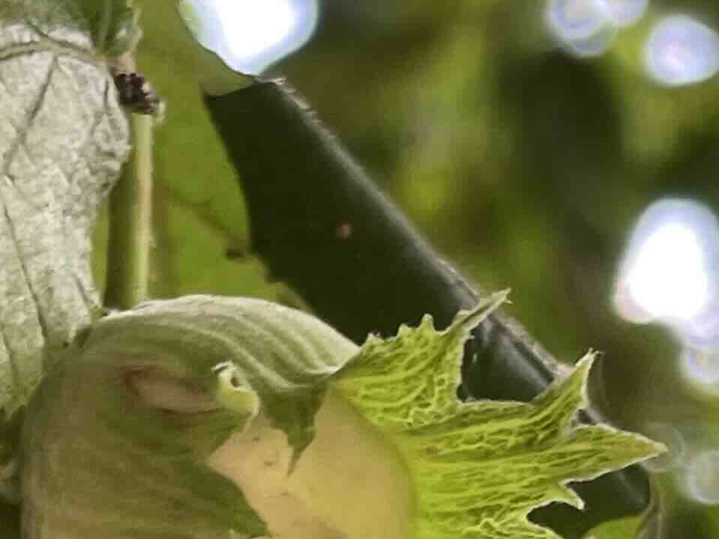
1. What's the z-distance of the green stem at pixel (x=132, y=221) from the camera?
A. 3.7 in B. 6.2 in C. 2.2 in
B
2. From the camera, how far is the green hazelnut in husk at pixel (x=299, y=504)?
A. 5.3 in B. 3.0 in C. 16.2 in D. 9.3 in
A
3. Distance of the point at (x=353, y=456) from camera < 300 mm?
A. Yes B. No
A
